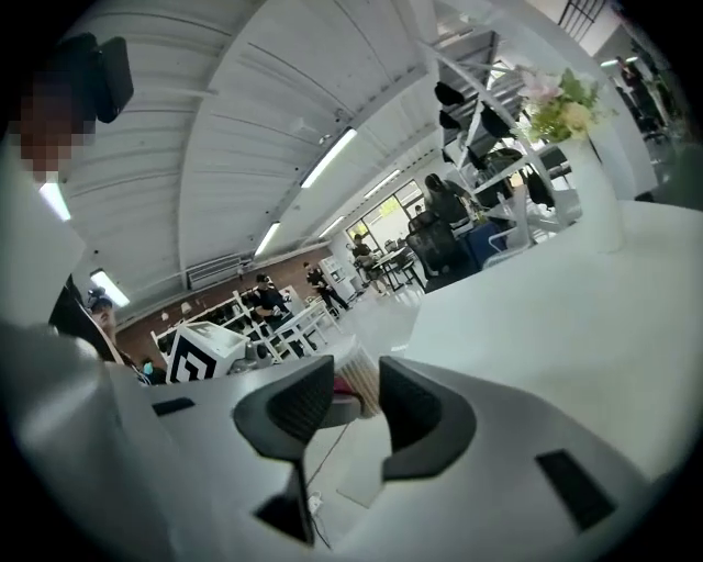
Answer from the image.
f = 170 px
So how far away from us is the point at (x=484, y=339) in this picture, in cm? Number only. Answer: 24.2
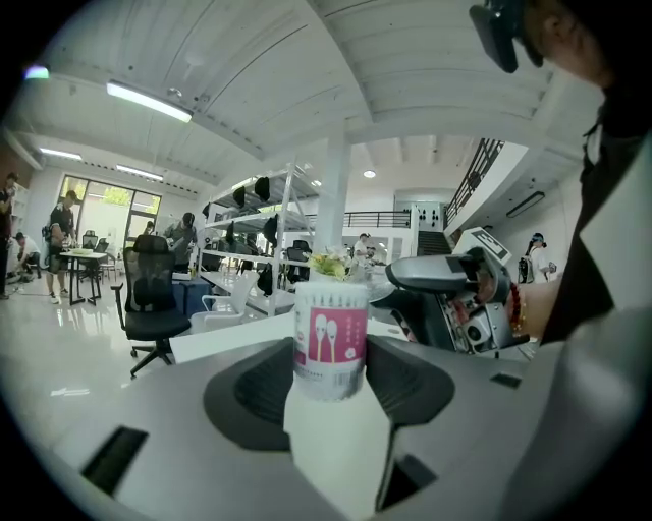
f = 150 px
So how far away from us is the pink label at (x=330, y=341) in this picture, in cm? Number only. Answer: 8.2
